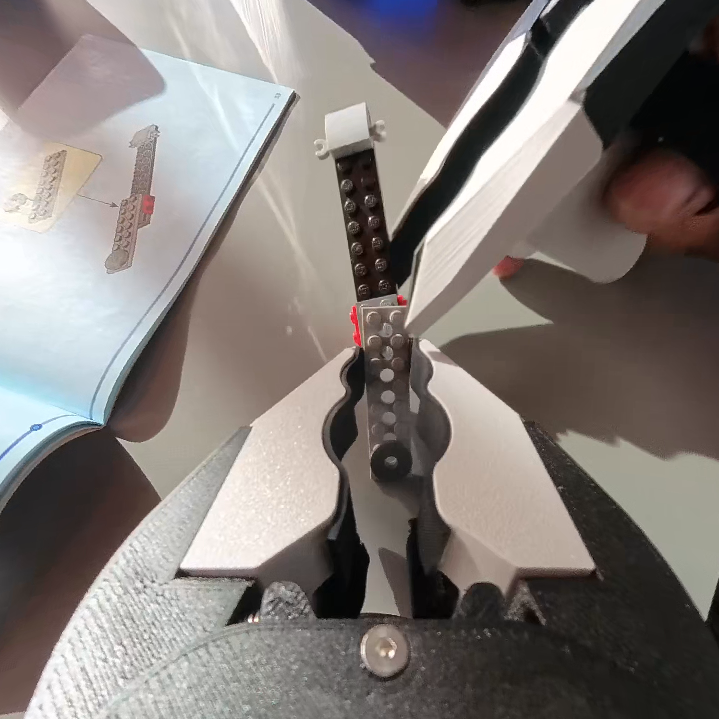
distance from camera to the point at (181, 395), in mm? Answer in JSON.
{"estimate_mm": 162}
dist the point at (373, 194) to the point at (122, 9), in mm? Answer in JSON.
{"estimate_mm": 227}
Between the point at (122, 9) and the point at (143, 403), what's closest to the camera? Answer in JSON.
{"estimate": "point at (143, 403)"}
